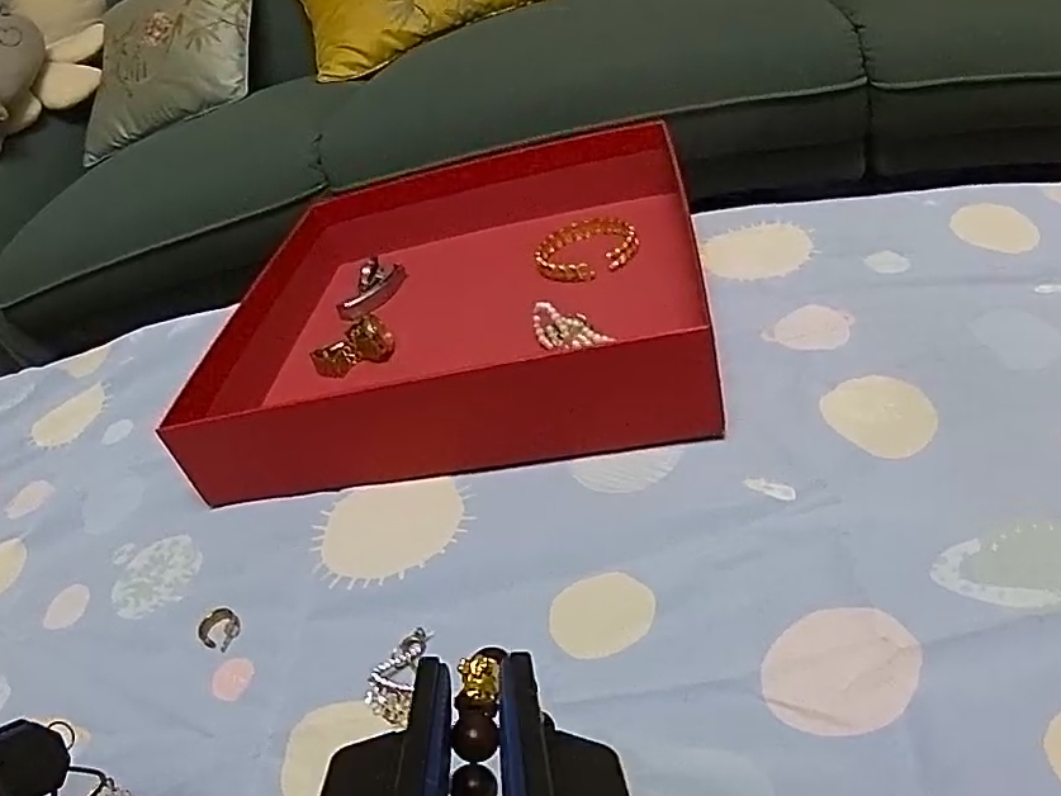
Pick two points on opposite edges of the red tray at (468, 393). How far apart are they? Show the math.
Real span ≈ 25.5 cm
Edges: (209, 347), (701, 277)
Span in the image = √((701 − 209)² + (347 − 277)²) = 497 px
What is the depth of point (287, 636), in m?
0.28
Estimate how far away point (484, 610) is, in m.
0.27
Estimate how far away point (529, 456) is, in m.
0.31
